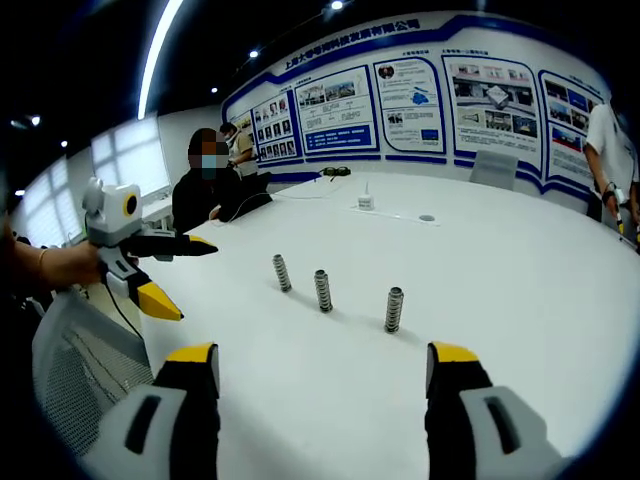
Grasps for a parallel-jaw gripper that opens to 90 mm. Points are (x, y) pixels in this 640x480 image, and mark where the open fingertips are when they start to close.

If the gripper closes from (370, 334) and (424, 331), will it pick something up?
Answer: No

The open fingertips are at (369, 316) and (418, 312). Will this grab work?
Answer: Yes

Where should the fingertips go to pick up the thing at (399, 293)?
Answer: [[369, 316], [418, 311]]

